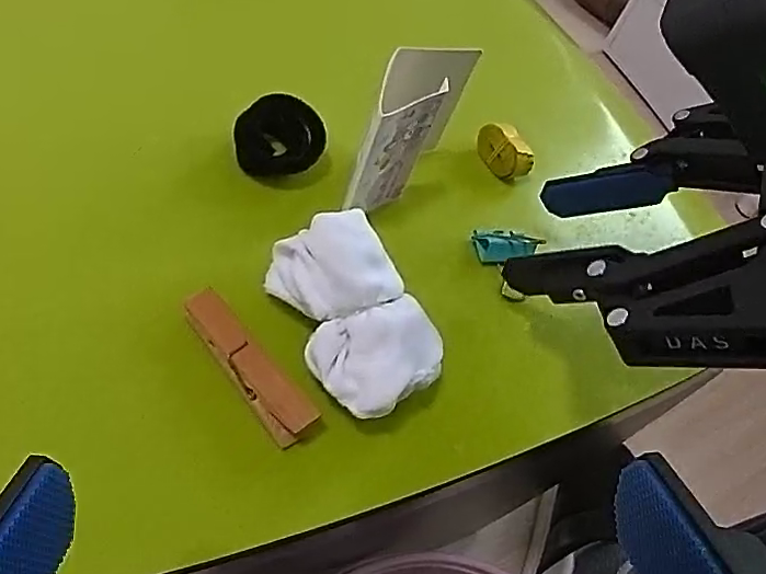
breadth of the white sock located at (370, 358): 0.041 m.
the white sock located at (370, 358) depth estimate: 0.215 m.
